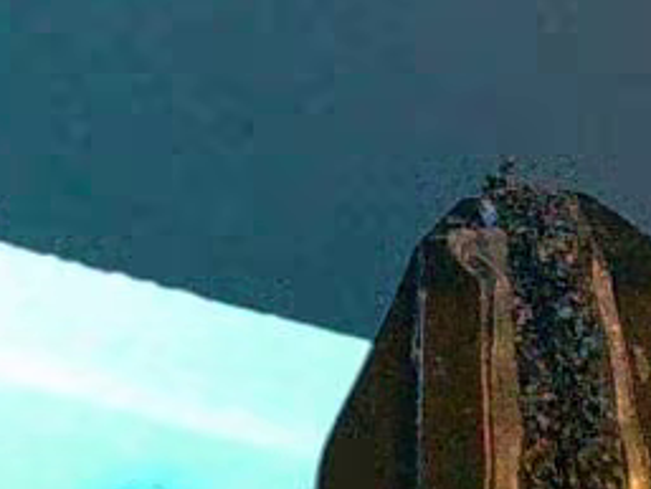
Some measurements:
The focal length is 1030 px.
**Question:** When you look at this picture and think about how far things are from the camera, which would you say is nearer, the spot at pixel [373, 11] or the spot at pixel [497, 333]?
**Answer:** the spot at pixel [497, 333]

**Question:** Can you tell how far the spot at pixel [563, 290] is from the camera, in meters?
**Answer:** 0.084 m

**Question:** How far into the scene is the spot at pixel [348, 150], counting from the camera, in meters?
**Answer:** 0.155 m

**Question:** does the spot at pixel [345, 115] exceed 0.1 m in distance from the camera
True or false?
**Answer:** true

